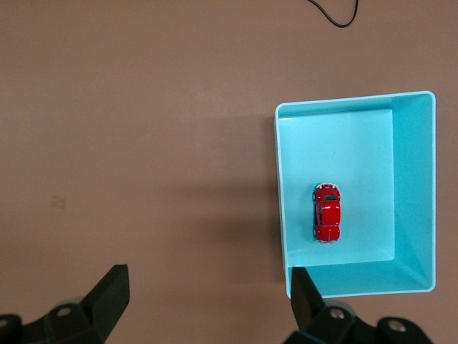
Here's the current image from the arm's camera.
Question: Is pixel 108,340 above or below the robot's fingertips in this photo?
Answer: below

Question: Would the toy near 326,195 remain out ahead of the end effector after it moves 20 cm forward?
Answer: yes

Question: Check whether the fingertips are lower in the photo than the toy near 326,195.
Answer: yes

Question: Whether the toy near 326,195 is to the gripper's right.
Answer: yes

